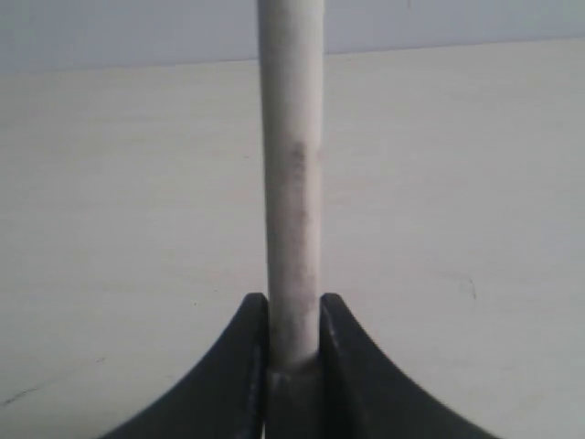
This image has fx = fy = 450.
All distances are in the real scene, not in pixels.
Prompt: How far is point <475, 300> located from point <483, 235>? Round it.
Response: Around 5 cm, point to point.

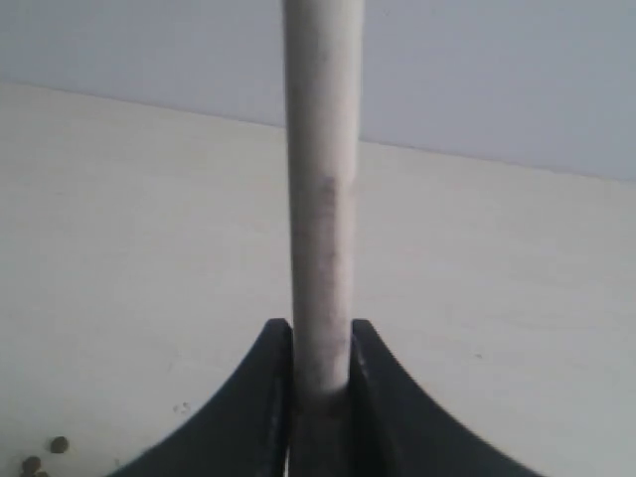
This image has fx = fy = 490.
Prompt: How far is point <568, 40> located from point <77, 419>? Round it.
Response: Around 43 cm, point to point.

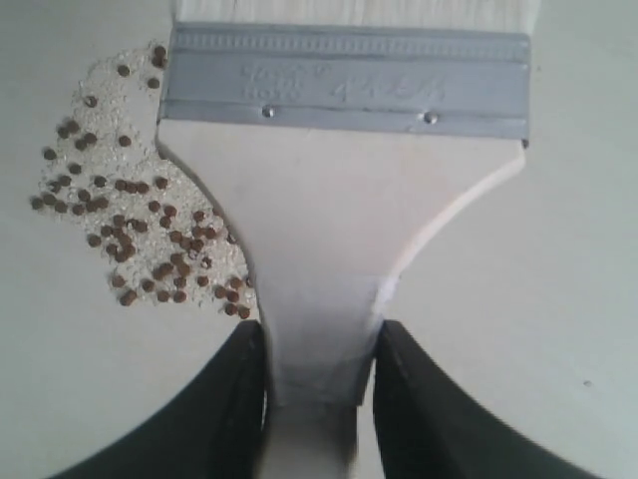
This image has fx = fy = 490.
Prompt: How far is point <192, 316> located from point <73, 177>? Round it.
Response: Around 13 cm, point to point.

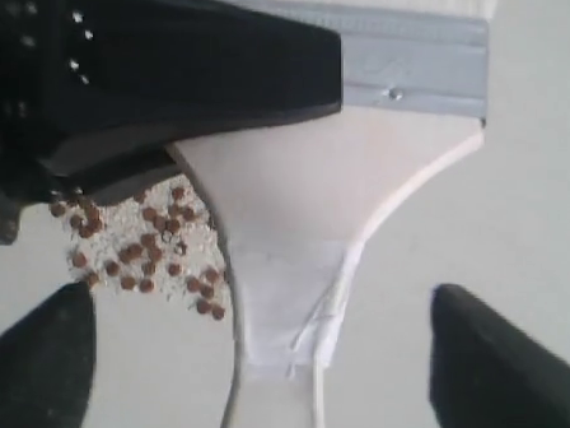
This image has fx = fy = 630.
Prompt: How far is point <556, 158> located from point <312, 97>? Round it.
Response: Around 28 cm, point to point.

